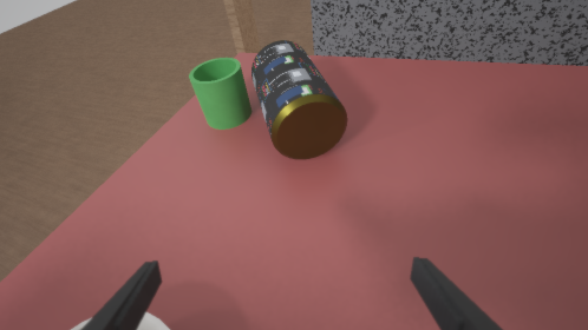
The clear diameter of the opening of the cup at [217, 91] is 46 millimetres.
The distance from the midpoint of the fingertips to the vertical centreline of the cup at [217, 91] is 247 millimetres.
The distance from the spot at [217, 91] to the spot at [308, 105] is 108 millimetres.
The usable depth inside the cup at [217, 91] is 54 millimetres.
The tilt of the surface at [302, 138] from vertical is 0 deg.
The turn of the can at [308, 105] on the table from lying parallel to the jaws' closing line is 78 deg.
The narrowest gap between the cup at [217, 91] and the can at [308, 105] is 9 millimetres.
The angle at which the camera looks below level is 45 deg.
